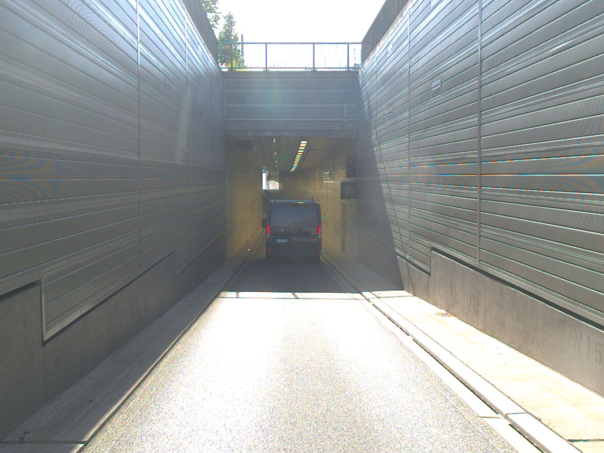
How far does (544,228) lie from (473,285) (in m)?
2.89

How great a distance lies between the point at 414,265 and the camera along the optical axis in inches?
560

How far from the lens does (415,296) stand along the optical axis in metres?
13.7

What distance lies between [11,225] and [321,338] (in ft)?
16.3

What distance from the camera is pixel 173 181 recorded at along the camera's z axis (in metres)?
12.1

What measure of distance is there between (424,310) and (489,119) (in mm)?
3744

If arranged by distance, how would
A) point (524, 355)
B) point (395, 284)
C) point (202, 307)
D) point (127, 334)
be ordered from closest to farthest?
point (524, 355) → point (127, 334) → point (202, 307) → point (395, 284)

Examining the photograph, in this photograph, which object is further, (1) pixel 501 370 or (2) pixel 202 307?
(2) pixel 202 307

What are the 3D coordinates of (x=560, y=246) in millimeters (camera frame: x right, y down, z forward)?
(2695, 201, 6929)

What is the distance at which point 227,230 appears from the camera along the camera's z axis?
2471 centimetres

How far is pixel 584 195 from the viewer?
20.8 feet

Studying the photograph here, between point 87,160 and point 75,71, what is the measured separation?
88 cm

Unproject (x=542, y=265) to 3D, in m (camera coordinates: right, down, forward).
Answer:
(2.69, 0.42, 7.41)

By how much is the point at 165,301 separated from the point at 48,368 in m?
5.82

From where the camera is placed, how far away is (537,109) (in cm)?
750

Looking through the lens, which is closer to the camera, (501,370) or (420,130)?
(501,370)

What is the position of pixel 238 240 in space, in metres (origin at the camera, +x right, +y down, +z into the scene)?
(-2.97, 0.64, 30.93)

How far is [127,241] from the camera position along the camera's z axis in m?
8.42

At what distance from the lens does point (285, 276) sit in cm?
1825

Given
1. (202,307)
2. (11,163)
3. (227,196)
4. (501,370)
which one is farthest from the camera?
(227,196)

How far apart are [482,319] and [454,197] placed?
2.26 metres

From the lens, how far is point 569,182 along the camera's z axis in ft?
22.0

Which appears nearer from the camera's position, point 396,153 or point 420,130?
point 420,130
